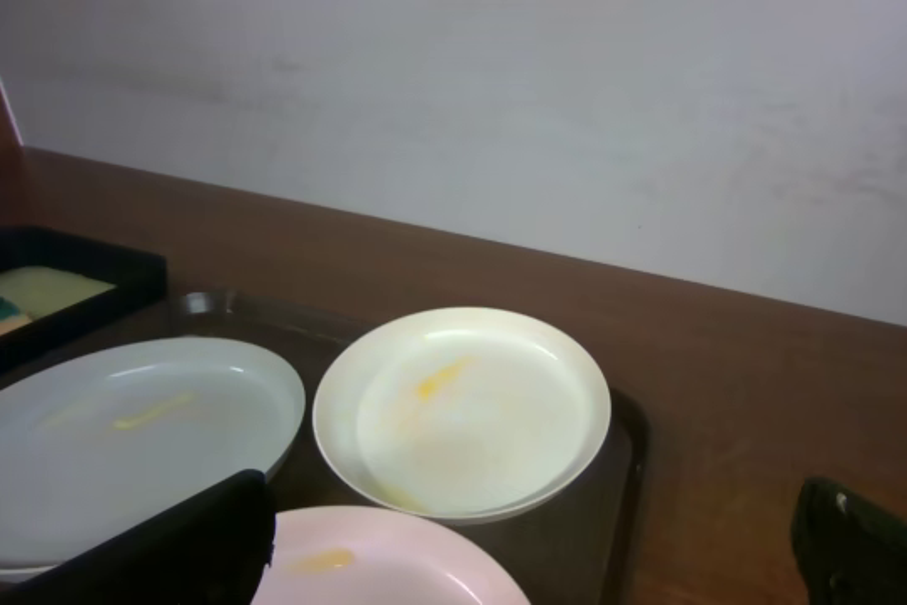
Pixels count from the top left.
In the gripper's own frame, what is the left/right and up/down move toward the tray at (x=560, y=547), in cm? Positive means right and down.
(1.5, 17.2)
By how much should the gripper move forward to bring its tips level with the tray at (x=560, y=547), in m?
0.140
